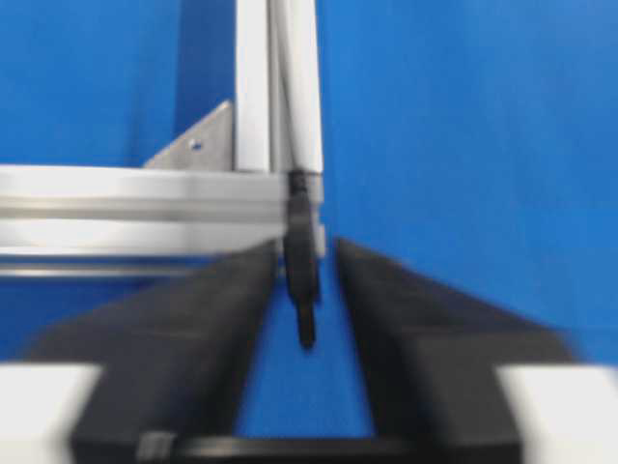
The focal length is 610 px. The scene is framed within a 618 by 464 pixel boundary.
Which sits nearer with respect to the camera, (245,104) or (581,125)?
(245,104)

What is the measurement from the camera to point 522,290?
236 mm

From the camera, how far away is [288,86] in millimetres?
224

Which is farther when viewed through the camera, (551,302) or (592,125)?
(592,125)

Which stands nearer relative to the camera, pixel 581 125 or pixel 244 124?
pixel 244 124

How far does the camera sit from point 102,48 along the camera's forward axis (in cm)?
24.8

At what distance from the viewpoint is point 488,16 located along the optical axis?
29.0cm

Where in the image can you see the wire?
(301, 262)

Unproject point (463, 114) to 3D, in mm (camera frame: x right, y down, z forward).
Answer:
(71, -49, 265)

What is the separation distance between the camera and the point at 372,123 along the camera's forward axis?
0.839ft

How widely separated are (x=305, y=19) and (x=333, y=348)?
0.124 meters

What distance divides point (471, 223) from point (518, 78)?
80mm

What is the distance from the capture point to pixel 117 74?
244mm

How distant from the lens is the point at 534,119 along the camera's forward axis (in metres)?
0.269

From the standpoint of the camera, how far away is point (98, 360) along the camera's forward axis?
71 mm

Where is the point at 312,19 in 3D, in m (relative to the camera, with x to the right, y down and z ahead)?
(0.006, -0.080, 0.236)

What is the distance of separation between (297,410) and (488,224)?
4.16 inches

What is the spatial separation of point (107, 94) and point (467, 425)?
0.213m
